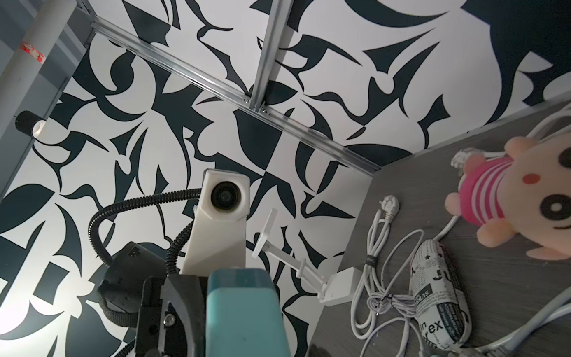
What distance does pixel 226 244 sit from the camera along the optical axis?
0.191 meters

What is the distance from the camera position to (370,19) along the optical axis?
1.581 feet

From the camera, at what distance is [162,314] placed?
0.501ft

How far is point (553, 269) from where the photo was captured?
342 millimetres

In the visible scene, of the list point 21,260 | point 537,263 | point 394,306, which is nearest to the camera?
point 537,263

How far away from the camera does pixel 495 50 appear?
456 mm

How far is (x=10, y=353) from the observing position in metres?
0.566

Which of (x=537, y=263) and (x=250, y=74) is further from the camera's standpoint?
(x=250, y=74)

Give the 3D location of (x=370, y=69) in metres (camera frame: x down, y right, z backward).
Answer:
(-0.187, 0.153, -0.570)

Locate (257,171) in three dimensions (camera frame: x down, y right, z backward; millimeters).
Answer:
(-17, -87, -817)

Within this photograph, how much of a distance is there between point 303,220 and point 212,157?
32.0 centimetres

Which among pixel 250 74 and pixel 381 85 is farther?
pixel 250 74

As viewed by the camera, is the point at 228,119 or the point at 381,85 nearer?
the point at 381,85

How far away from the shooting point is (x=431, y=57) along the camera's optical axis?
0.501 metres

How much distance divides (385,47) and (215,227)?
1.490 ft

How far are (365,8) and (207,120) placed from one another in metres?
0.491

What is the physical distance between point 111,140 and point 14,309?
1.582ft

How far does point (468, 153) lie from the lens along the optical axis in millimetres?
496

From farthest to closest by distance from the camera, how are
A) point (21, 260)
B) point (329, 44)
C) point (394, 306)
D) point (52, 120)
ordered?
point (52, 120) → point (21, 260) → point (329, 44) → point (394, 306)

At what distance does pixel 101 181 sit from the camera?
2.297 feet

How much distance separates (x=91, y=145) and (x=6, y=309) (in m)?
0.453

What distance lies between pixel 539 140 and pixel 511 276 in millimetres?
158

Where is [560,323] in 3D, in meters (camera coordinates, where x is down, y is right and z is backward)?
(0.135, 0.267, -0.313)
